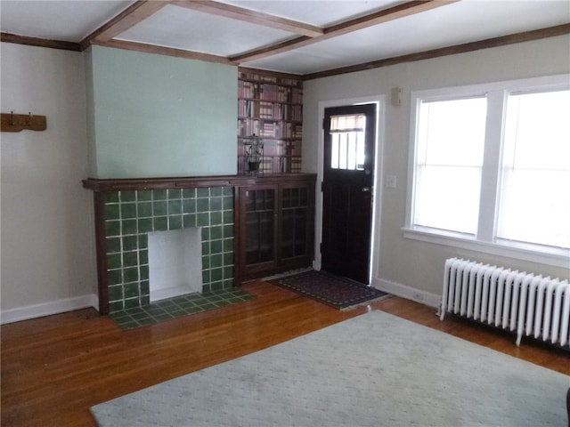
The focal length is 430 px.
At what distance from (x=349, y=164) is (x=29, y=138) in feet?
10.1

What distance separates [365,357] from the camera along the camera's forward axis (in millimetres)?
3070

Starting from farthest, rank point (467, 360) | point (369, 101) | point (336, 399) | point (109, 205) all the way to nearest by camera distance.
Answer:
point (369, 101) > point (109, 205) > point (467, 360) > point (336, 399)

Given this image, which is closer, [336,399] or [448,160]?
[336,399]

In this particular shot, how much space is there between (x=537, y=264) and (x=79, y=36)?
4.06 m

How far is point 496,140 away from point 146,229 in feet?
10.2

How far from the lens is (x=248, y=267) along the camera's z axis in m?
4.72

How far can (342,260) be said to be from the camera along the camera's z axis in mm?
4957

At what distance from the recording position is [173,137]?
13.4ft

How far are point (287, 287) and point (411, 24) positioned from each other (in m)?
2.76

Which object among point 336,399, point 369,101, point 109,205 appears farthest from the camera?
point 369,101

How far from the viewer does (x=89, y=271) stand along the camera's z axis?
13.0 feet

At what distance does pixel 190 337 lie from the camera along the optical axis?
11.0ft

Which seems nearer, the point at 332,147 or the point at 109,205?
the point at 109,205

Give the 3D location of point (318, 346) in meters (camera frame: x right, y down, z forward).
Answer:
(0.25, 1.00, 3.22)

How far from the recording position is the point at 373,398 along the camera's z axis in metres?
2.56

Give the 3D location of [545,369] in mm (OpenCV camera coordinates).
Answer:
(1770, 1062, 2924)

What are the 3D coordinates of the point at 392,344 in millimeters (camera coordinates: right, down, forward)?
(815, 998, 3270)

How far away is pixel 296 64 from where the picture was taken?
460 cm

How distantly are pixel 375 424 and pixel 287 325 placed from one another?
141cm

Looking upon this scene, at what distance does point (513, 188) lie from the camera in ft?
11.5

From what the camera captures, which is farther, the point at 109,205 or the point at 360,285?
the point at 360,285

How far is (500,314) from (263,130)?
311cm
